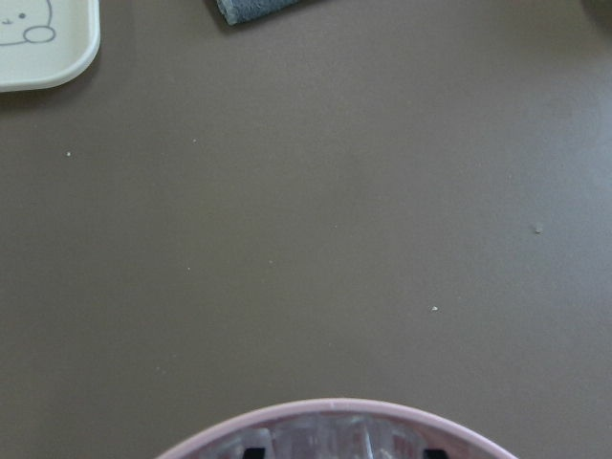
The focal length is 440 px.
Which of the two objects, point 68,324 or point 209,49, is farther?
point 209,49

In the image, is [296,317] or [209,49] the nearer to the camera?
[296,317]

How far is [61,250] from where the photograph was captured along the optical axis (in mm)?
241

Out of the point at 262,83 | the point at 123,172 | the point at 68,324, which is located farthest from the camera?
the point at 262,83

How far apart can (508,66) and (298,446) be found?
10.55 inches

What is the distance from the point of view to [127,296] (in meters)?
0.238

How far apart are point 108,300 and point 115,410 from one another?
5.6 cm

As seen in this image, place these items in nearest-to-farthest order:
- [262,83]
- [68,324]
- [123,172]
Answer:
[68,324]
[123,172]
[262,83]

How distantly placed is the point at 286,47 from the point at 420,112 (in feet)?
0.311

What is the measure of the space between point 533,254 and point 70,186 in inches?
10.67

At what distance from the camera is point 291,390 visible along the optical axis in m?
0.233

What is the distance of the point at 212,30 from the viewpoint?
0.924ft

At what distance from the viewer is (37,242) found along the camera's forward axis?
241 mm

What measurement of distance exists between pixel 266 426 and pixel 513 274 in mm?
180

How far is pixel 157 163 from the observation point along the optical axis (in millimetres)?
257

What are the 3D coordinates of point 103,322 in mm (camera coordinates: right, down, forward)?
(-107, 50, 234)

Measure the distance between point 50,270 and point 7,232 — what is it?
3.3 cm

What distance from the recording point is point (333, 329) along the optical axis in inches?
9.53

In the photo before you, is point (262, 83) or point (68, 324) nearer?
point (68, 324)

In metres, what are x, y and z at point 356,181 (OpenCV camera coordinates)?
(0.029, -0.028, 0.265)

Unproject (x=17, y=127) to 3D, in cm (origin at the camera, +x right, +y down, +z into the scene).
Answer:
(-16.8, -5.8, 25.5)

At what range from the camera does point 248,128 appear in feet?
0.876

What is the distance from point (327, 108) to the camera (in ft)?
0.901
